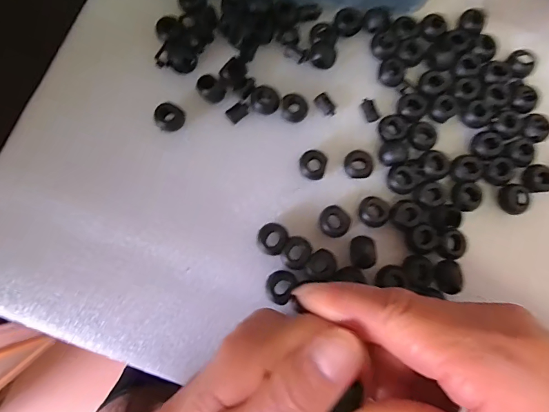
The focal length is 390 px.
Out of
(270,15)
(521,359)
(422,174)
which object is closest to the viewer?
(521,359)

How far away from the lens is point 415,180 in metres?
0.235

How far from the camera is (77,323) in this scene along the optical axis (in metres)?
0.248

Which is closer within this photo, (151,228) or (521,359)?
(521,359)

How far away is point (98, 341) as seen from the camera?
0.244m

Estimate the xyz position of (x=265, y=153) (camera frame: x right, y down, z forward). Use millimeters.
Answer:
(-5, -35, 251)

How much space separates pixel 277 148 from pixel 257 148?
0.013 metres

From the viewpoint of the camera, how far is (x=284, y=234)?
0.234 m

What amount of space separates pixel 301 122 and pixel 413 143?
74mm

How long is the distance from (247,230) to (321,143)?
7.3cm

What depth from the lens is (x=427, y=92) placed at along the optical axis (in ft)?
0.797

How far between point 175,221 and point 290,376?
5.37 inches

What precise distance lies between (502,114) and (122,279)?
10.29 inches

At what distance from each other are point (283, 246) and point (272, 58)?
0.130 metres

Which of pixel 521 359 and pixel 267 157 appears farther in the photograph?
pixel 267 157

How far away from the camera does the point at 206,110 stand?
257mm

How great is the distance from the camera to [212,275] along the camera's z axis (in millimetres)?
243

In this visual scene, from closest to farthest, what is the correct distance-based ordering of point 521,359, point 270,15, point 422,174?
point 521,359 → point 422,174 → point 270,15

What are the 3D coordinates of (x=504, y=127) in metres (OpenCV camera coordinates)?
(0.149, -0.051, 0.236)

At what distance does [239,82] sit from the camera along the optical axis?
0.836 ft

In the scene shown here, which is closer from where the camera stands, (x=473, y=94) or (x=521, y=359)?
(x=521, y=359)

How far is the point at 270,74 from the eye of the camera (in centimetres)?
25.3

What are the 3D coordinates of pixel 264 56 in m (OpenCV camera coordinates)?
(-0.007, -0.105, 0.260)
